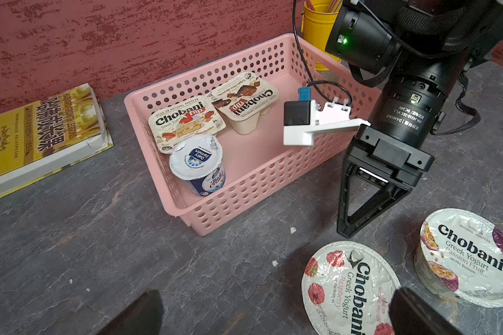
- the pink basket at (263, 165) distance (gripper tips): 21 centimeters
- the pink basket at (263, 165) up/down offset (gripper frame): down: 5 centimeters
